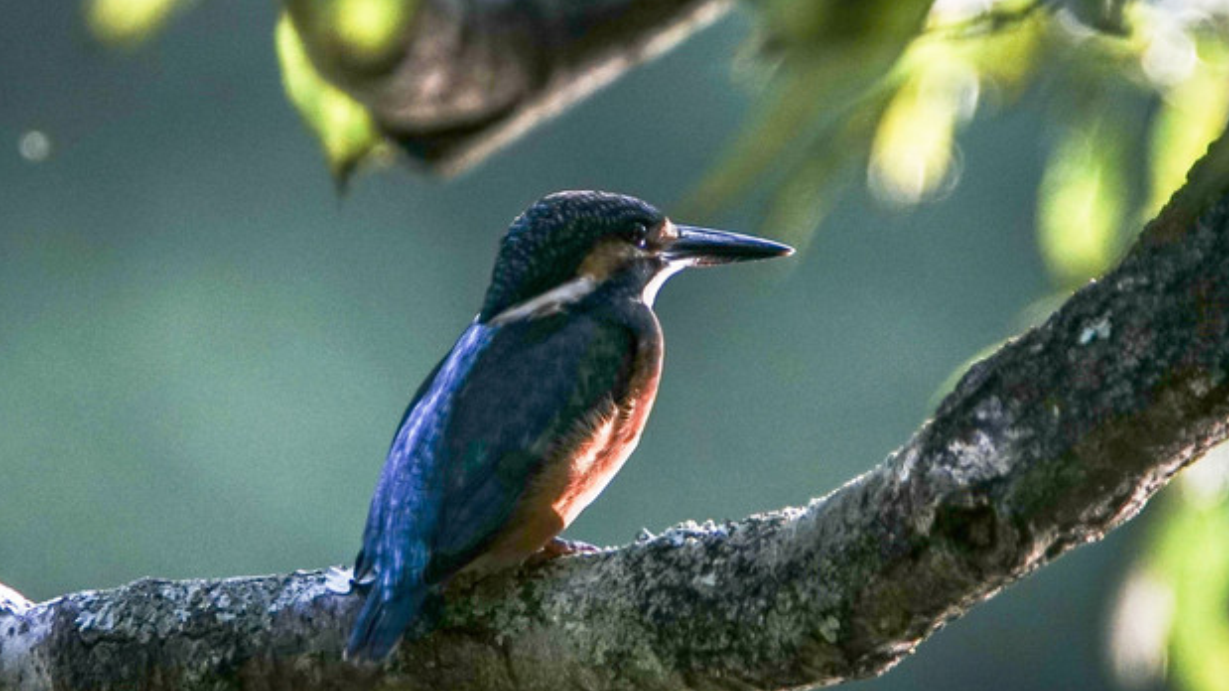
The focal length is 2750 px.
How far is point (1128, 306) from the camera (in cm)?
43.3
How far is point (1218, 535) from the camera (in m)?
0.509
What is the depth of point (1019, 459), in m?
0.439
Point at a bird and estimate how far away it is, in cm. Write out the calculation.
Pixel: (527, 404)
Edges: (352, 658), (660, 213)
Span in the image = √((660 - 352)² + (658 - 213)²) = 541 px
True span ≈ 12.5 cm
Distance from the camera = focal length × true span / span in the image = 2750 × 12.5 / 541 = 63.5 cm
